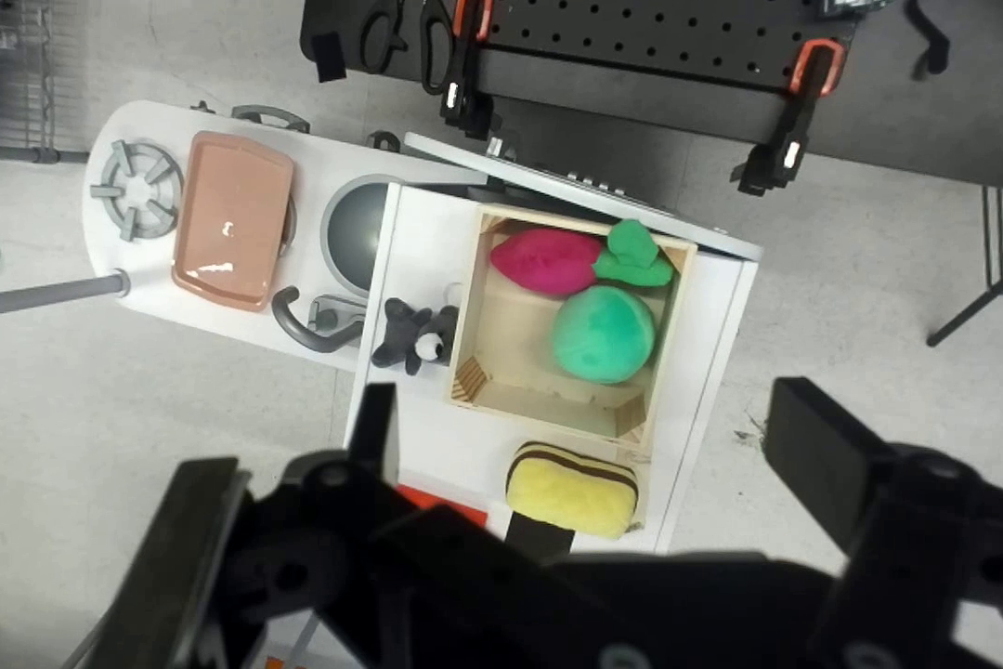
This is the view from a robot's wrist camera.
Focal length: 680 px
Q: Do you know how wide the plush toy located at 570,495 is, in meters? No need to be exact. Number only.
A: 0.05
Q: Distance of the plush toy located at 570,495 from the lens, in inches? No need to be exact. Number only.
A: 18
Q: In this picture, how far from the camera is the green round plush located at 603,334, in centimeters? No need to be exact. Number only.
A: 41
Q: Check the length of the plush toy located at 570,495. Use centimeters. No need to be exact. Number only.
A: 9
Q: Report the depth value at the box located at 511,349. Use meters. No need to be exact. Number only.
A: 0.50
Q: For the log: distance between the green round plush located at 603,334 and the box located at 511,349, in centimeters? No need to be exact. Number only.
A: 10
